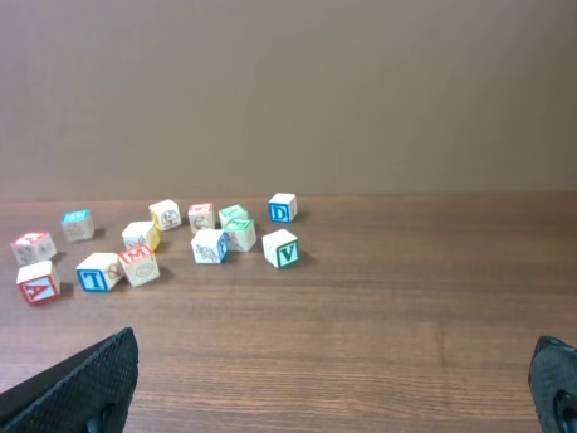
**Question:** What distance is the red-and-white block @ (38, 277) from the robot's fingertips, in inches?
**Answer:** Around 17.5 inches to the red-and-white block @ (38, 277).

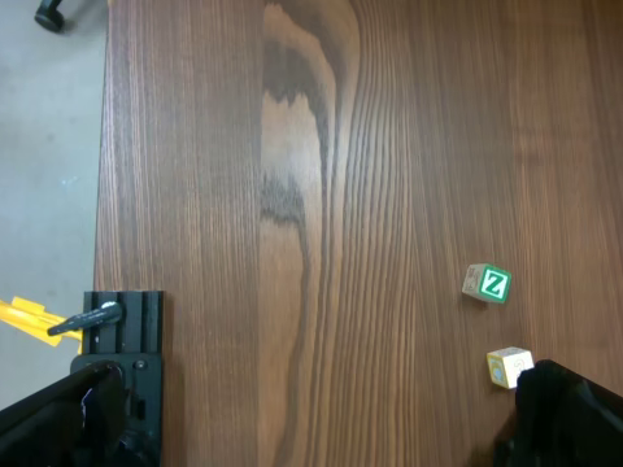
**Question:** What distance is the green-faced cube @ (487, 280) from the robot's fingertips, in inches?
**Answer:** Around 13.4 inches to the green-faced cube @ (487, 280).

